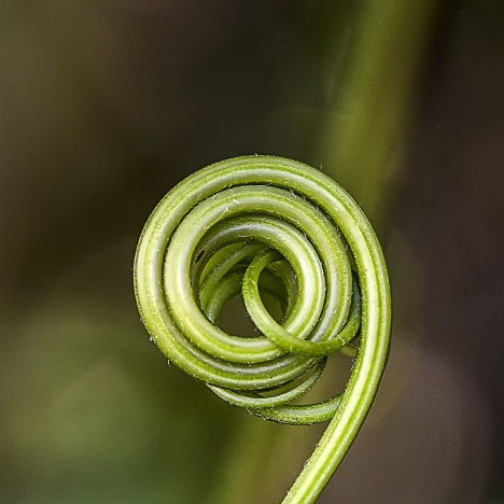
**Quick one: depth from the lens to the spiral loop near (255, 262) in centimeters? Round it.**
approx. 4 cm

